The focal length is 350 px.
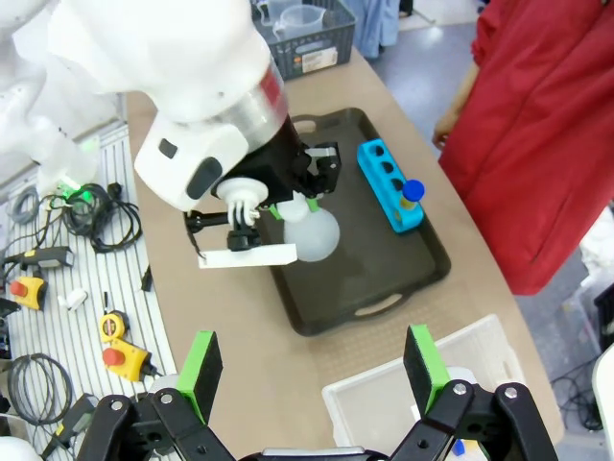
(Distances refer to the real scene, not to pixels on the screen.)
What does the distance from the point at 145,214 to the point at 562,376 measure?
183.5 cm

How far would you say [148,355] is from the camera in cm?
67.3

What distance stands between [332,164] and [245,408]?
1.369ft

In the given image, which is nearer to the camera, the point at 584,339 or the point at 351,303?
the point at 351,303

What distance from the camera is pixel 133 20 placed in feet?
0.455

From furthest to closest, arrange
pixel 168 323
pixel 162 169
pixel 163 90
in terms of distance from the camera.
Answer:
pixel 168 323
pixel 162 169
pixel 163 90

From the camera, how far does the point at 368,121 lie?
2.186ft

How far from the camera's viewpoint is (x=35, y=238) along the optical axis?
772 mm

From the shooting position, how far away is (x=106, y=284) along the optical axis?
2.461 feet

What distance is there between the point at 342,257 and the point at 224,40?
0.464 metres

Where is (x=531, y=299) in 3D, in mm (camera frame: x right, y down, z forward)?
(1082, 298, 1434)

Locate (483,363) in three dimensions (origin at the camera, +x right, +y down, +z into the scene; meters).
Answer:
(0.297, 0.213, 0.514)

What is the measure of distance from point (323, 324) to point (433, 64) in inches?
83.72

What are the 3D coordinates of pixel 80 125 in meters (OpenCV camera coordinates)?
(-1.383, -0.681, 1.730)

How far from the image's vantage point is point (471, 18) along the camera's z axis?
226.1cm

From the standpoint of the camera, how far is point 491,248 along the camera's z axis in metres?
0.639

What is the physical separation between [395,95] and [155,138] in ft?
6.459

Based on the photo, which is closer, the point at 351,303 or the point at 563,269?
the point at 351,303

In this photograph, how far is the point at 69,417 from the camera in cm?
59.3

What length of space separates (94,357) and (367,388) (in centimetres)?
62.6

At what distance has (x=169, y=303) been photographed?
0.589 metres

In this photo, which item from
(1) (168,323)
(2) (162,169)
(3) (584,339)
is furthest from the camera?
(3) (584,339)

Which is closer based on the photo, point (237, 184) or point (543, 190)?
point (237, 184)
